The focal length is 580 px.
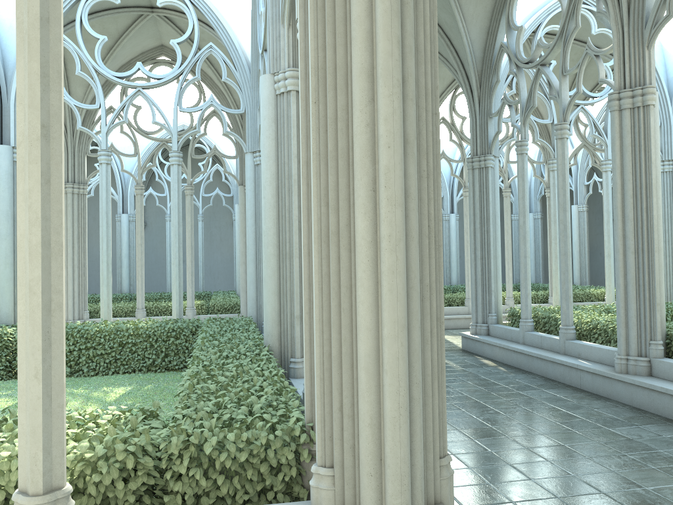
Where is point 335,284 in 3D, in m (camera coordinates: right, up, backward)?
(0.00, -0.16, -2.95)

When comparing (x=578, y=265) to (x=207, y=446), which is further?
(x=578, y=265)

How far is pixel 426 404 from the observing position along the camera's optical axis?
2994mm

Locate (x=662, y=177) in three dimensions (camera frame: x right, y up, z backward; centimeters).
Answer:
(734, 168, -1312)

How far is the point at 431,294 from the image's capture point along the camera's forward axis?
9.99 feet

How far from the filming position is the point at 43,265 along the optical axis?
270 centimetres

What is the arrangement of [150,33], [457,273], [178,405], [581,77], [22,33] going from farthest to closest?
[457,273]
[150,33]
[581,77]
[178,405]
[22,33]

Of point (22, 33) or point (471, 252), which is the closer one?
point (22, 33)

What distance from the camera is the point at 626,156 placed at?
7.63m

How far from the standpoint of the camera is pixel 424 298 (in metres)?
3.01

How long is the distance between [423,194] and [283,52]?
4265 millimetres

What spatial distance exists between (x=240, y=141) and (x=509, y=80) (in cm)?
584

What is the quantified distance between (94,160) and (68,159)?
518 inches

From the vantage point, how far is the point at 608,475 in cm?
496

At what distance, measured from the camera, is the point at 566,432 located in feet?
20.5

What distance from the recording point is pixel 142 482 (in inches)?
129

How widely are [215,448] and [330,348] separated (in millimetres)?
1041

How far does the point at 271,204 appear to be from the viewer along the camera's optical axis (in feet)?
22.0

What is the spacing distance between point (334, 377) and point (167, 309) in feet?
45.6

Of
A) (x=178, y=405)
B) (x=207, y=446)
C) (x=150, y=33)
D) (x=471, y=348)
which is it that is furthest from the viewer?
(x=150, y=33)

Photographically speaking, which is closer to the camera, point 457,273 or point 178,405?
point 178,405

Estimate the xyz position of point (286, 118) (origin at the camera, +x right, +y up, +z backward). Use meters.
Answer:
(-0.57, 1.53, -6.64)

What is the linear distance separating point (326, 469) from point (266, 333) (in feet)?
12.6
